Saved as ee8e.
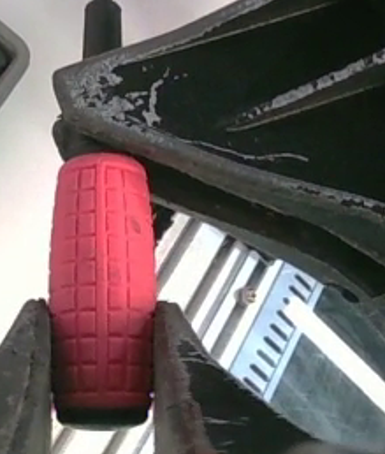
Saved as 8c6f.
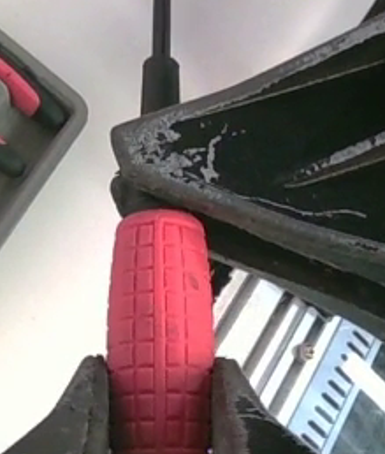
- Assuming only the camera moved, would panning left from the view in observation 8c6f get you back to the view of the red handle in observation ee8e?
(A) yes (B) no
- B
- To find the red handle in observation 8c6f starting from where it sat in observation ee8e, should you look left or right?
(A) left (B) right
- B
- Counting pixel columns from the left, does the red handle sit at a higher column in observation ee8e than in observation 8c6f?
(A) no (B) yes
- A
